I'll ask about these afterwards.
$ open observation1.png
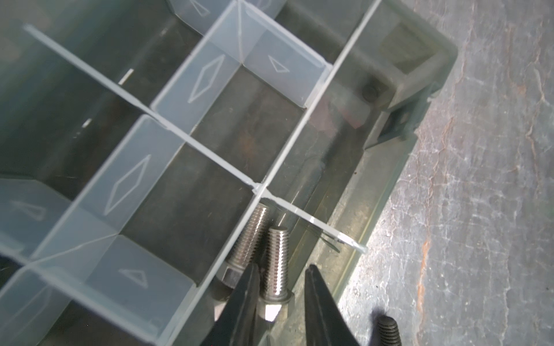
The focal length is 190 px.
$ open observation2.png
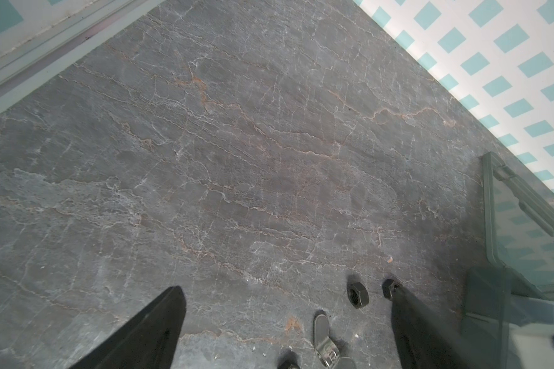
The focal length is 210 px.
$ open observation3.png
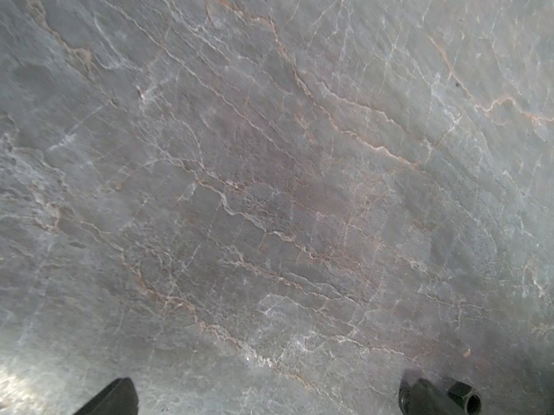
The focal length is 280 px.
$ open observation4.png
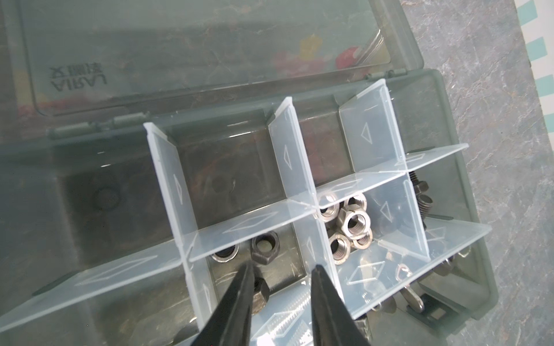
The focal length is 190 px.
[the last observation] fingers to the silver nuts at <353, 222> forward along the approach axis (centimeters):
6.8
